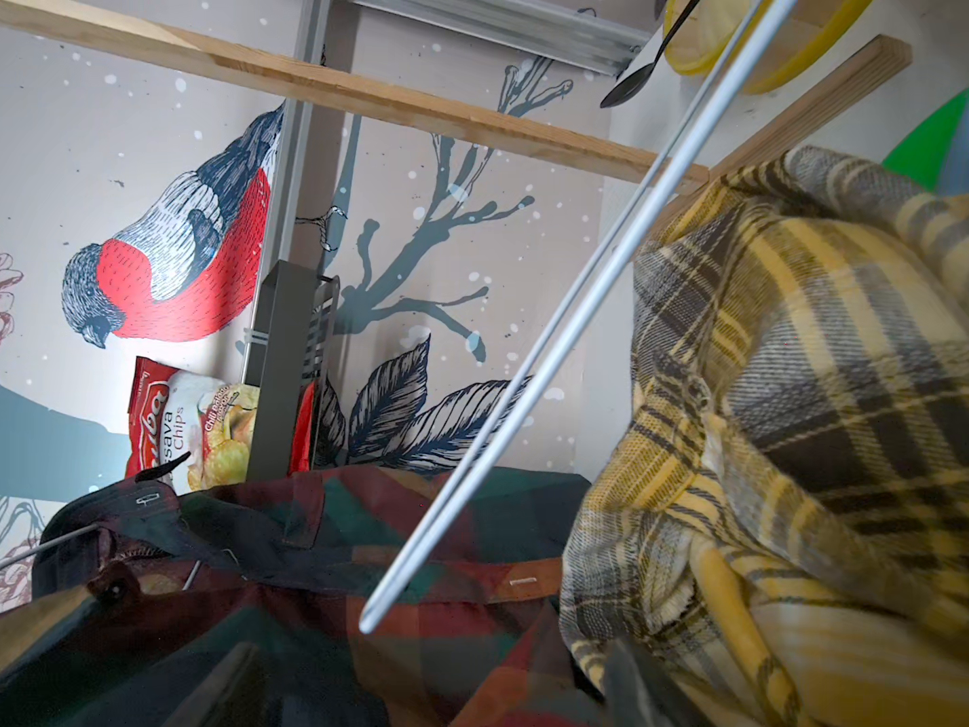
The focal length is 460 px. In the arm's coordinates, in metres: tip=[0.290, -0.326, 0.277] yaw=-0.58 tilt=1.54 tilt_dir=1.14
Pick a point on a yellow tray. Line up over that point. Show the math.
Yellow tray: at (788, 49)
Where the gripper would land: (833, 703)
Error right in the image ≈ 0.148 m, ignoring height (the point only appears left of the landing spot because of the viewpoint)
Error up in the image ≈ 0.352 m
Image right, in the arm's axes = (cos(yaw), sin(yaw)) = (cos(-0.58), sin(-0.58)) = (0.836, -0.548)
Image up, in the arm's axes = (-sin(yaw), cos(yaw)) = (0.548, 0.836)
Move = error right × image right + error up × image up = 0.148 × (0.836, -0.548) + 0.352 × (0.548, 0.836) = (0.317, 0.213) m
Target = tip + move = (0.290, -0.326) + (0.317, 0.213) = (0.607, -0.113) m
Length of the move = √(0.317² + 0.213²) = 0.382 m
Lined up before moving (within 0.02 m)? 0.382 ≥ 0.02, so no
